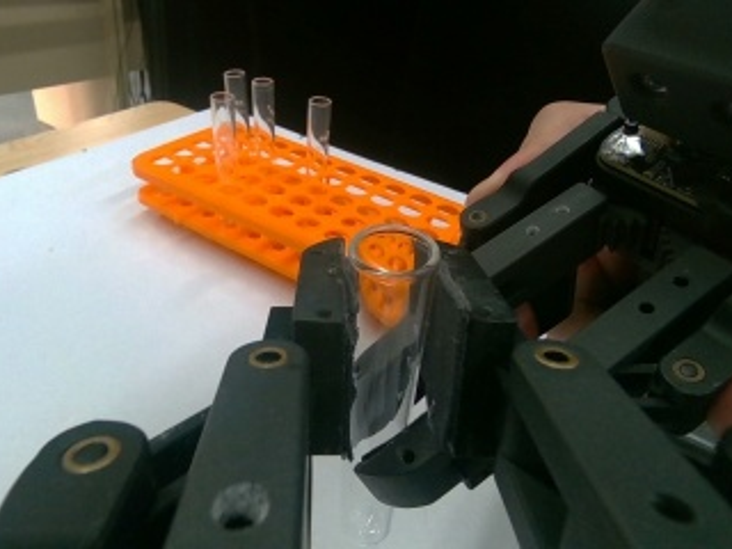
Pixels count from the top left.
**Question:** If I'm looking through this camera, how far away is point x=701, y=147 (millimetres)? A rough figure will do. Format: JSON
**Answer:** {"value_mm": 116}

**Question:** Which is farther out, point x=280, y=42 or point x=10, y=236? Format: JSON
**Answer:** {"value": "point x=280, y=42"}

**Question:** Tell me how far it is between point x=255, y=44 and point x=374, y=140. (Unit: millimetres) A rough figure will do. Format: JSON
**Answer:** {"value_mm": 430}

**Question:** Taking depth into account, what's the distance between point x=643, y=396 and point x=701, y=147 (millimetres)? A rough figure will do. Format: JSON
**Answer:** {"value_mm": 57}

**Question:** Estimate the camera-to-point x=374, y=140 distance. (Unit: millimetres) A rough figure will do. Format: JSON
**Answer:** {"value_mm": 1194}

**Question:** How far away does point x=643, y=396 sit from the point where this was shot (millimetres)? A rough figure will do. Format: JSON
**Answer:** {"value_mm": 108}

